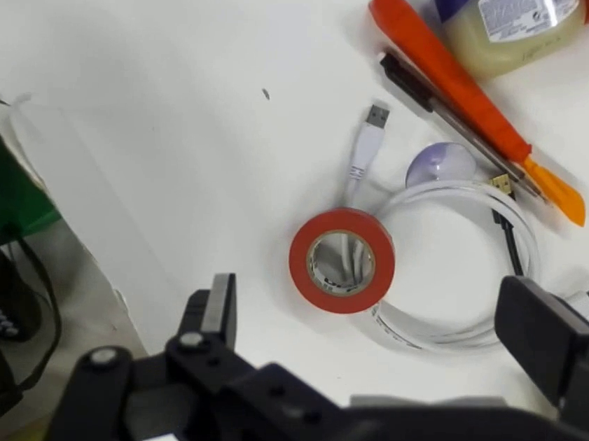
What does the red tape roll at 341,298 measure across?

about 6.5cm

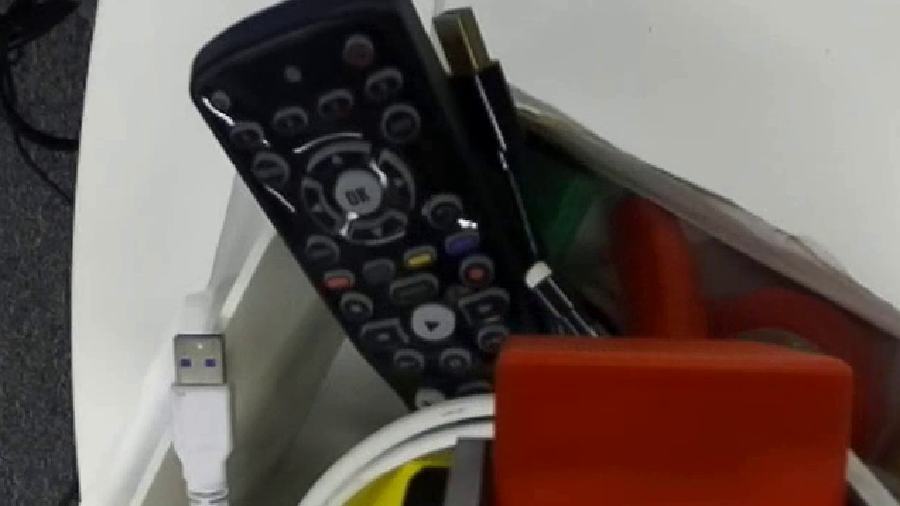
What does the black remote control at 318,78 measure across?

about 4.5cm

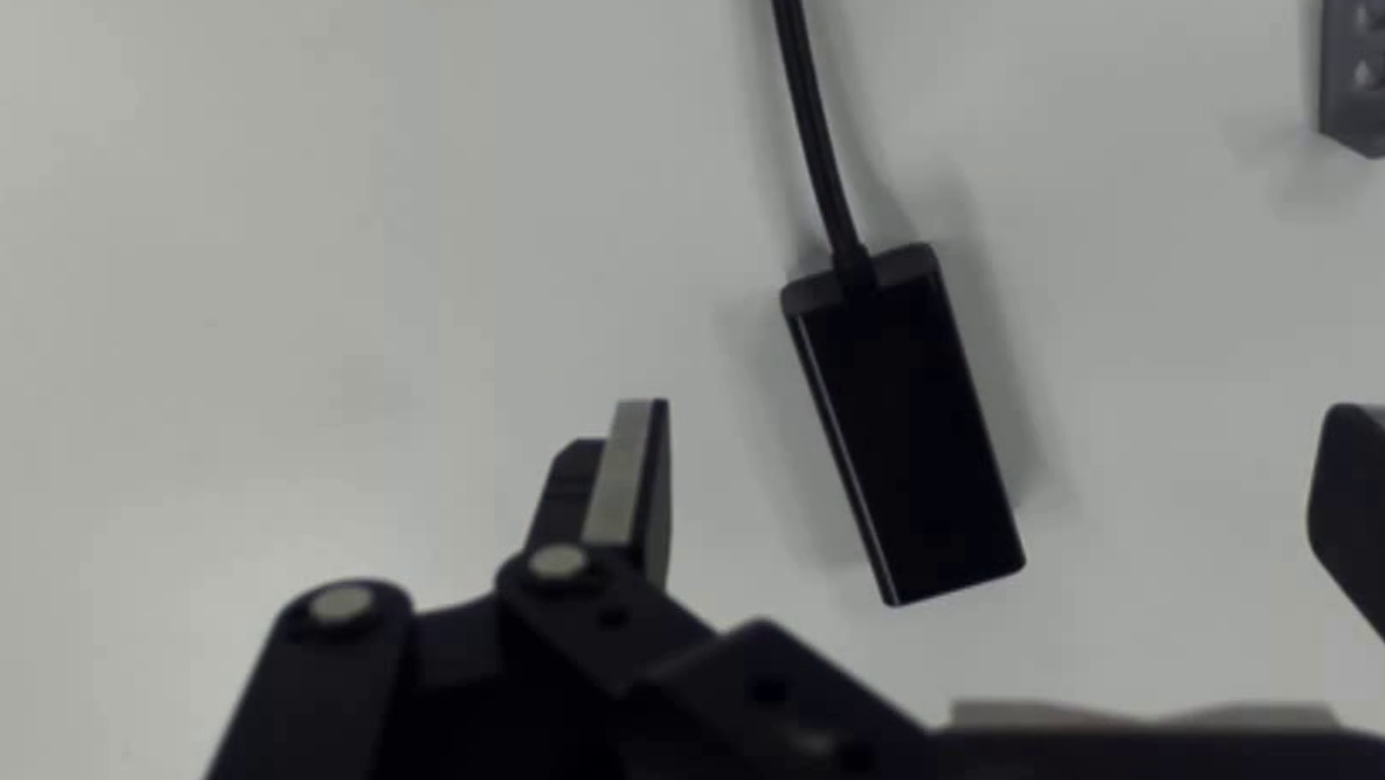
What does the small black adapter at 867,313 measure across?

about 2.6cm

